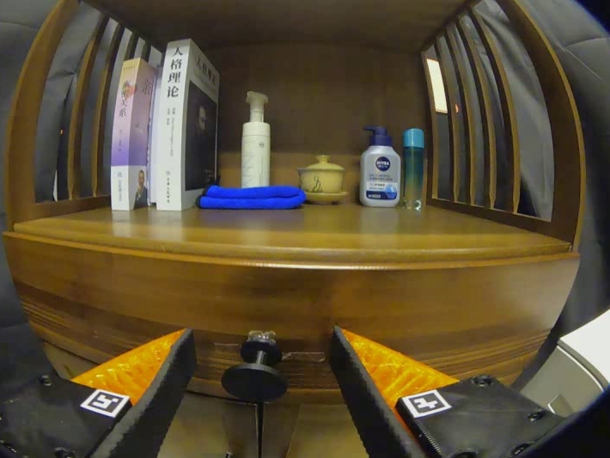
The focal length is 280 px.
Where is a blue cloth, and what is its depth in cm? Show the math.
Position in the image: (260, 192)
Endpoints: (205, 191), (303, 193)
Size in the image = sqrt((303 - 205)**2 + (193 - 191)**2) = 98 px
Physical size ~ 12.4 cm
Depth = focal length * physical size / size in the image = 280 * 12.4 / 98 = 35.4 cm
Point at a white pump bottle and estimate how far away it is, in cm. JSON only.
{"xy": [257, 129], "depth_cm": 39.2}
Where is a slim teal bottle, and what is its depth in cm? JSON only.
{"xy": [413, 136], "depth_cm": 37.2}
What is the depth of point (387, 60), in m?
0.436
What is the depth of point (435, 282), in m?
0.150
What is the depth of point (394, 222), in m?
0.265
